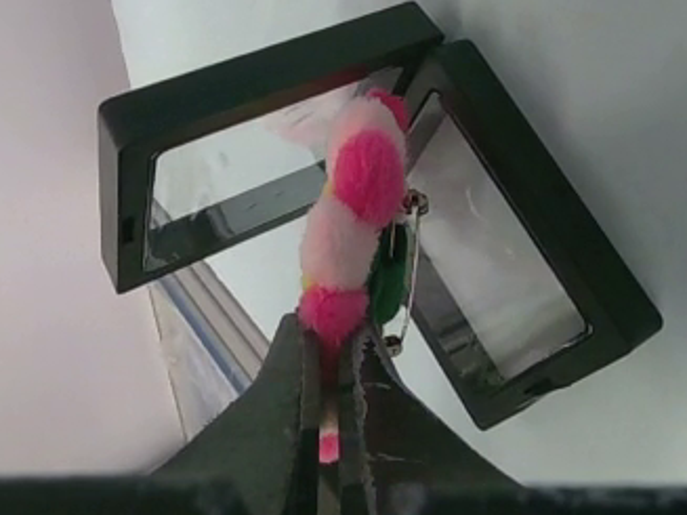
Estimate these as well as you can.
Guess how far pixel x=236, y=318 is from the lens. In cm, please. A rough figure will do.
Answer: Roughly 39 centimetres from the viewpoint.
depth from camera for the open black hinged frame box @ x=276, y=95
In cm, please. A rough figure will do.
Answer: Around 16 centimetres.
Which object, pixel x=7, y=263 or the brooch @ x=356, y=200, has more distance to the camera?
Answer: My answer is pixel x=7, y=263.
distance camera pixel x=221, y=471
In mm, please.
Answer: About 82 millimetres.
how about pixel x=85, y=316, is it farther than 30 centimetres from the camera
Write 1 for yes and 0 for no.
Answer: 1
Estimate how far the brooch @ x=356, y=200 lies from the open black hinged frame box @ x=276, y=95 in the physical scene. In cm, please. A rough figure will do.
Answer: I'd say 3 centimetres.
